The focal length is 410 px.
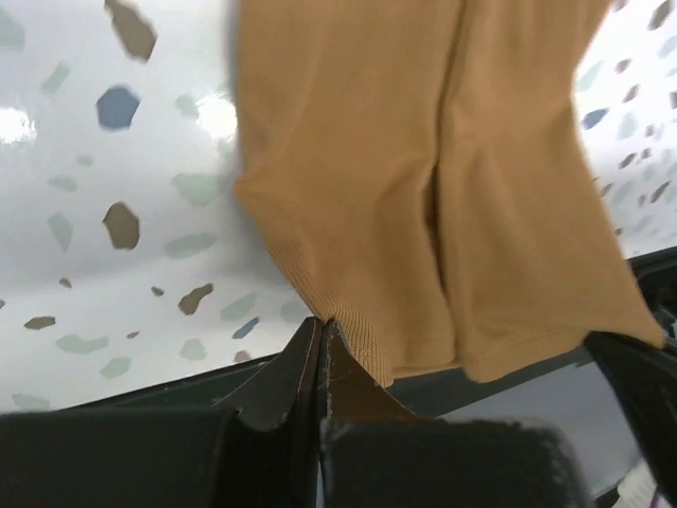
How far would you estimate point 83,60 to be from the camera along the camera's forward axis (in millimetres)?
130

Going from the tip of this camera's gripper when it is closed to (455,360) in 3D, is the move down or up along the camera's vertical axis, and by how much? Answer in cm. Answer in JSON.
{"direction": "down", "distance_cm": 2.7}

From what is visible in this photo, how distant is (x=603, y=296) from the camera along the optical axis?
0.189m

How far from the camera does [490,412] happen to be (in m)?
0.374

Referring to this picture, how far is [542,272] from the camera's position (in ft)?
0.646

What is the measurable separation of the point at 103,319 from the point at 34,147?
76 mm

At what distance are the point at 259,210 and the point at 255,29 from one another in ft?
0.223

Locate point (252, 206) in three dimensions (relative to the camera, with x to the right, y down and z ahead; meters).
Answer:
(-0.039, -0.021, 0.173)

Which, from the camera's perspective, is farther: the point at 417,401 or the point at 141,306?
the point at 417,401

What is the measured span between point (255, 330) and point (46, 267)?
0.097 metres

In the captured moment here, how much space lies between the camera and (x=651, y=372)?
17.6cm

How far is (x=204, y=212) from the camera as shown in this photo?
0.173 m

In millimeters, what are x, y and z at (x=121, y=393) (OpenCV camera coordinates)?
(-110, 67, 201)

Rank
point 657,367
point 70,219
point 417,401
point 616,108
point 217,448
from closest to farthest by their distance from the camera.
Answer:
point 217,448 < point 70,219 < point 657,367 < point 616,108 < point 417,401

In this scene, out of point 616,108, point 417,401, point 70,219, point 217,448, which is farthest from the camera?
point 417,401

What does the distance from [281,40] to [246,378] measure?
0.554ft

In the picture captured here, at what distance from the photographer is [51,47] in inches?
4.94

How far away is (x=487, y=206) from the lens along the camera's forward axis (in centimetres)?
20.7

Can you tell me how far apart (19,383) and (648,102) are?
0.380 meters

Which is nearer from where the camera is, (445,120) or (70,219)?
(70,219)

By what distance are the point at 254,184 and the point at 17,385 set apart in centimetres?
13.5

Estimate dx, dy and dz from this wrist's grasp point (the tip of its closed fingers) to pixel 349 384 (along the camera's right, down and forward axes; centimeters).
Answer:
(0.9, 0.2, -6.2)

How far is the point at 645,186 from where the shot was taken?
0.311m

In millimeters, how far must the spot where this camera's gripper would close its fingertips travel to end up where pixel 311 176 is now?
70

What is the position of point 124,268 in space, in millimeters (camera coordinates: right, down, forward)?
(-92, 5, 170)

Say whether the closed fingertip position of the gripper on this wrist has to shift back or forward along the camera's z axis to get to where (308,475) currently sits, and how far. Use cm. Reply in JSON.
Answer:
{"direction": "back", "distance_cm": 9.6}

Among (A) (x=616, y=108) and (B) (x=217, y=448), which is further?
(A) (x=616, y=108)
